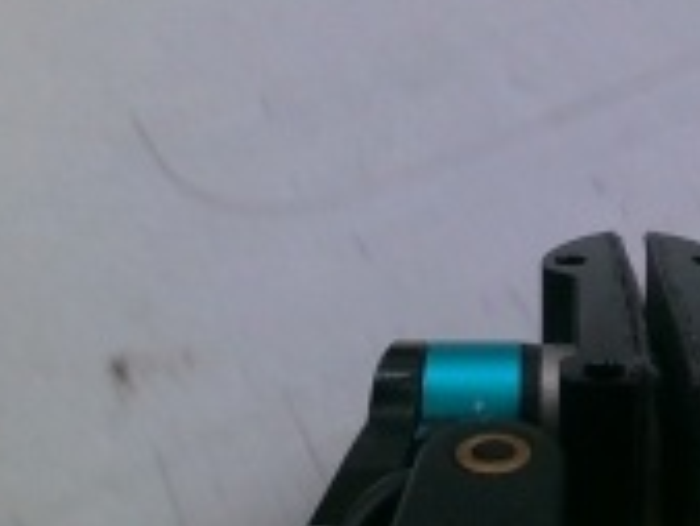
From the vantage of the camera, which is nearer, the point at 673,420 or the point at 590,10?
the point at 673,420

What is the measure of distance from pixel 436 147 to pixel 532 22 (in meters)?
0.040

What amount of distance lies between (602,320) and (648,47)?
110mm

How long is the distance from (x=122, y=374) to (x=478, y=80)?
0.084 metres

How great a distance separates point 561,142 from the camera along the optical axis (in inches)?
6.41

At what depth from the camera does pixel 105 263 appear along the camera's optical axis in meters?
0.158

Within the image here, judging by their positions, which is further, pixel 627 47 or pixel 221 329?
pixel 627 47

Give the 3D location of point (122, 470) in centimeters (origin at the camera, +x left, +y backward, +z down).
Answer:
(3.1, -13.5, 2.9)

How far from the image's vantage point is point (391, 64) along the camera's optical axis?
0.180 metres

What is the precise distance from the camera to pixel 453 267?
0.488 ft

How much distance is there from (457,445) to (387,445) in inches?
0.43

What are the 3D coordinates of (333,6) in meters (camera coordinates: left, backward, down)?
(0.003, -0.193, -0.054)

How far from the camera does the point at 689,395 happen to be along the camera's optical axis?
7.5 cm

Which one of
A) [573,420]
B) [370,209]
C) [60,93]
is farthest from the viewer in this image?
[60,93]

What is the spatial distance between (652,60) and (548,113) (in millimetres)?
27

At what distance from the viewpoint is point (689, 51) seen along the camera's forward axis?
174 millimetres

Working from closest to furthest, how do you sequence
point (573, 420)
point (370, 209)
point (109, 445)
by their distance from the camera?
1. point (573, 420)
2. point (109, 445)
3. point (370, 209)

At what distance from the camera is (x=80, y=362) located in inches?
5.78

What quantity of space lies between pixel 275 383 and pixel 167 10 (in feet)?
0.308

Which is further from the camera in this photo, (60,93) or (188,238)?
(60,93)

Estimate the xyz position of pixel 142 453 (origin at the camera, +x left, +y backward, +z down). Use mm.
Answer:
(28, -136, 27)

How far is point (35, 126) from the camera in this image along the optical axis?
0.589 feet

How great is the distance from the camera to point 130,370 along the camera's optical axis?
0.475ft
